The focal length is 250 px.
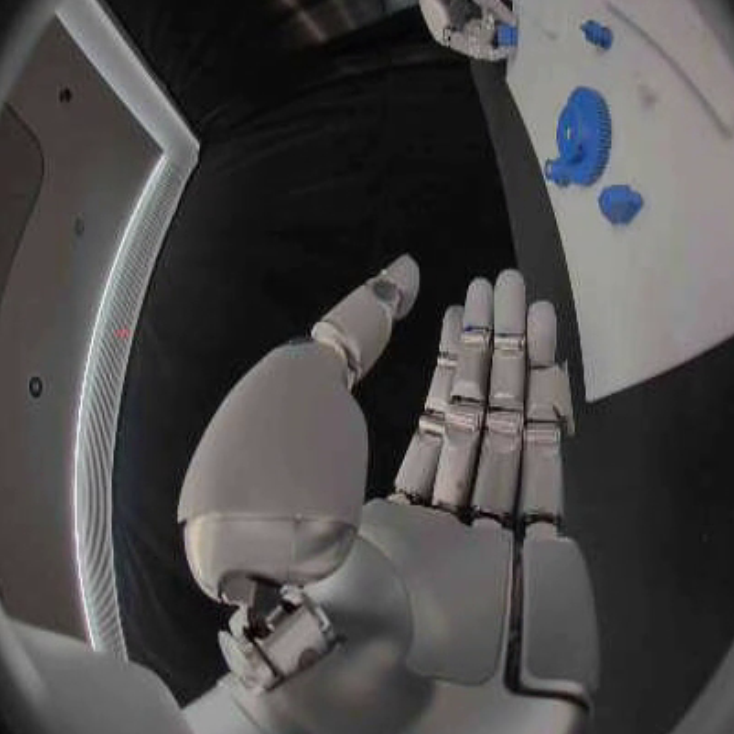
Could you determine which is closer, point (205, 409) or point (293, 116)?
point (205, 409)

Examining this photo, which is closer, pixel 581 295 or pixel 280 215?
pixel 581 295

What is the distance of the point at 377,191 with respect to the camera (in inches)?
31.50

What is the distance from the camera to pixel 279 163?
1007 millimetres

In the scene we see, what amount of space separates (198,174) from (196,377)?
4.176 ft

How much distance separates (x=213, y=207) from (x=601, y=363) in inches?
61.68

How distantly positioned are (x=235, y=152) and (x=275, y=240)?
2.787 ft

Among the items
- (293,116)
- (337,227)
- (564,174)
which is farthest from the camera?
(293,116)

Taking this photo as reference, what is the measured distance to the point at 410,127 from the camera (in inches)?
32.57

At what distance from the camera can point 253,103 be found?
1144 mm

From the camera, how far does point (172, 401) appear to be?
0.880 meters

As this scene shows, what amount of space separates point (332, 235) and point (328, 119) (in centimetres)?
63.0

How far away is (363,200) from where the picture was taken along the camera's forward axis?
0.809 metres

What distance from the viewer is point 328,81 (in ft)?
3.501

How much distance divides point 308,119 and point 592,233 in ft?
4.578

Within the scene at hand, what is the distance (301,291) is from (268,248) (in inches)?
10.14

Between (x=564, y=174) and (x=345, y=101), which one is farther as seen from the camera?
(x=345, y=101)

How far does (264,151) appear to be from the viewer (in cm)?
108.1

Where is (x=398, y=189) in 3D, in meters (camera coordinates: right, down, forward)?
(0.103, -0.495, 0.777)

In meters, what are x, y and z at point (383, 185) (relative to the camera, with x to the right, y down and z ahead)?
(0.053, -0.519, 0.798)

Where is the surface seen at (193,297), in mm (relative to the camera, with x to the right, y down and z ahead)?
(-806, -249, 976)

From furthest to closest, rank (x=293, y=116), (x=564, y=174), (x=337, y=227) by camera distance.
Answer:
1. (x=293, y=116)
2. (x=337, y=227)
3. (x=564, y=174)

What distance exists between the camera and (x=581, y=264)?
0.157 m
